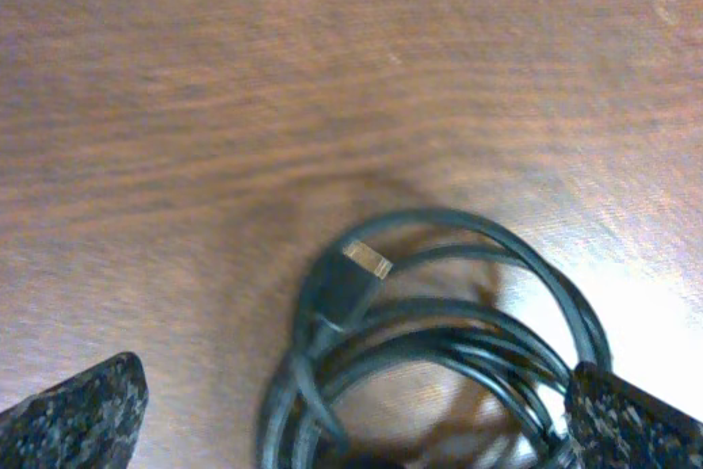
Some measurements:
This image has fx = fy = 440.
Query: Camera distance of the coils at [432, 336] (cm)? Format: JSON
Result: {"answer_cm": 17}
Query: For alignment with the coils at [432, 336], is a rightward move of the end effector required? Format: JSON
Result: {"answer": true}
